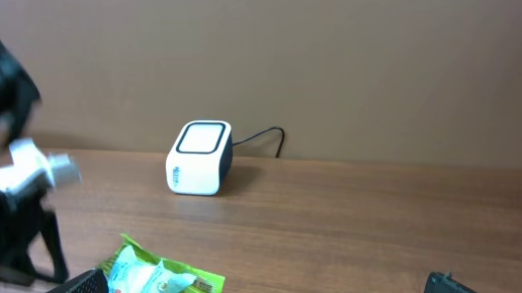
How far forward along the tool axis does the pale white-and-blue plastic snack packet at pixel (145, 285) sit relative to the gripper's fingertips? About 13.8 centimetres.
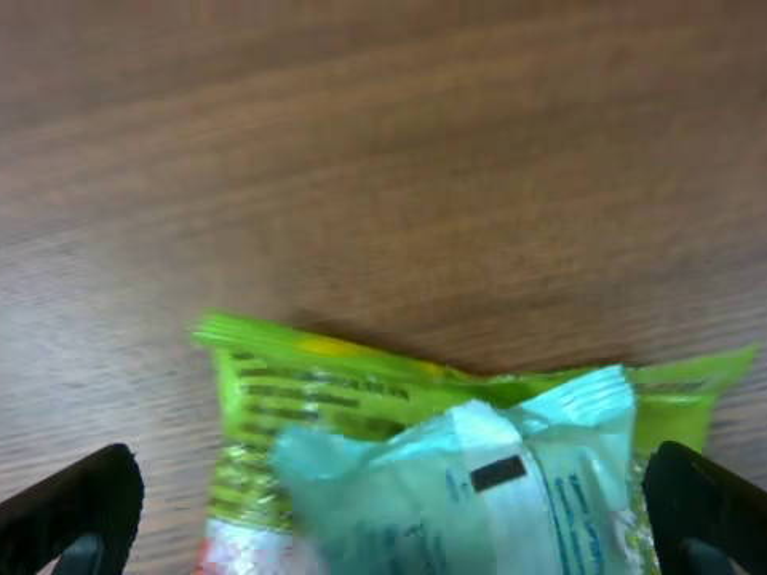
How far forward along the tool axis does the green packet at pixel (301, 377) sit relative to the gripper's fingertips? About 4.2 centimetres.
